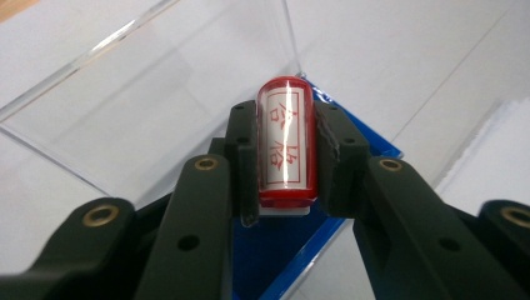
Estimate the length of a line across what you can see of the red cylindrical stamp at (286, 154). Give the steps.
True size: about 5.1 cm
Opposite edges: (284, 76), (288, 208)
Size in the image = sqrt((288 - 284)^2 + (208 - 76)^2) = 132 px
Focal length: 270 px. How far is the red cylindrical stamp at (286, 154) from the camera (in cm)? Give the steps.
Distance from the camera = focal length * true size / size in the image = 270 * 5.1 / 132 = 10.4 cm
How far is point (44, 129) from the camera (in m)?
0.185
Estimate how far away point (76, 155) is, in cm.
18.3
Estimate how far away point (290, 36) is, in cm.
21.7
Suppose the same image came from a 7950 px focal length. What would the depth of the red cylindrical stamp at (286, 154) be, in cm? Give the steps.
Distance from the camera = focal length * true size / size in the image = 7950 * 5.1 / 132 = 307.2 cm
